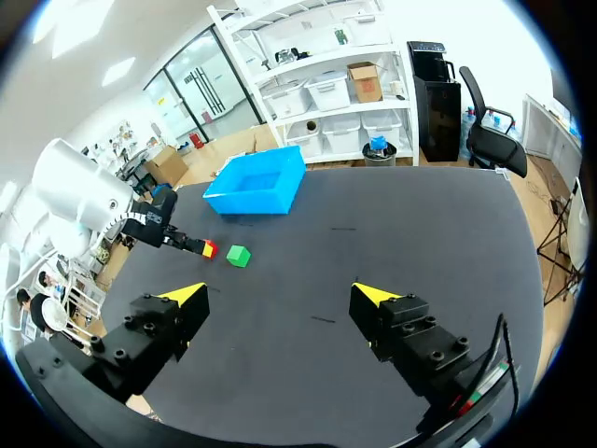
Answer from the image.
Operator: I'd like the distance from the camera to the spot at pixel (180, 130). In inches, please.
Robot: approx. 155.3 in
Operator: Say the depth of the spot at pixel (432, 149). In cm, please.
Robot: approx. 122.8 cm
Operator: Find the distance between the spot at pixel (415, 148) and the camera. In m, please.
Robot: approx. 1.200 m
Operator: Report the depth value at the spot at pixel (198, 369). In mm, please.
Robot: approx. 239 mm
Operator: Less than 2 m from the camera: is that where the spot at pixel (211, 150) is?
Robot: no
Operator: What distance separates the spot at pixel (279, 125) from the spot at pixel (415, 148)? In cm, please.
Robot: approx. 108.7 cm
